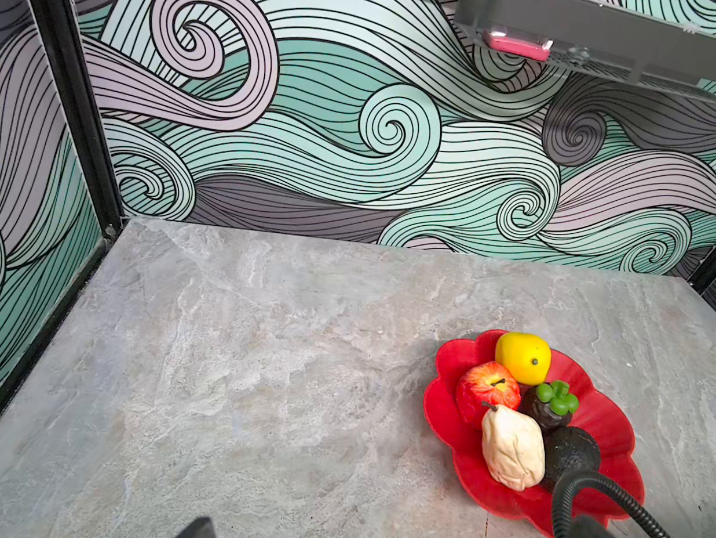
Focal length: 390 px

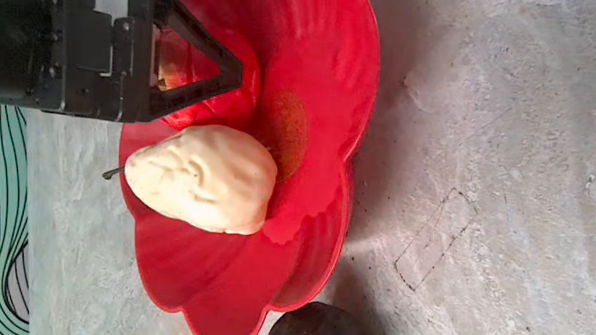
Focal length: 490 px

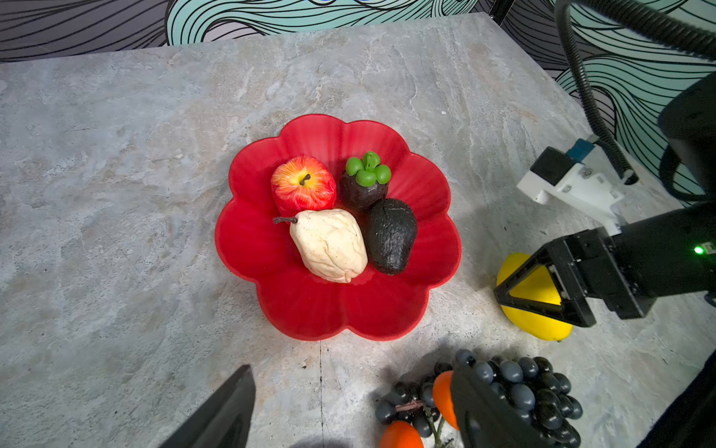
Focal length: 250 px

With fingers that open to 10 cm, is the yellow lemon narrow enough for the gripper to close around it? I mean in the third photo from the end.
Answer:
yes
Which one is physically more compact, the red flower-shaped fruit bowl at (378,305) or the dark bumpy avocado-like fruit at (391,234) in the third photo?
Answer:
dark bumpy avocado-like fruit
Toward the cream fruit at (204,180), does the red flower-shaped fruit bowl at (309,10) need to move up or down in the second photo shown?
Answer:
down
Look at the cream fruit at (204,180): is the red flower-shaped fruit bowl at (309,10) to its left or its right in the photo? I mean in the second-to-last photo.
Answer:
right
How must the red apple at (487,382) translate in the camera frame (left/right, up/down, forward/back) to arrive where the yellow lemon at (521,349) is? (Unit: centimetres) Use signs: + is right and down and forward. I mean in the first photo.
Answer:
4.7, -3.4, 2.2
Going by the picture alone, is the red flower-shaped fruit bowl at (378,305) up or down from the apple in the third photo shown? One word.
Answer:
down
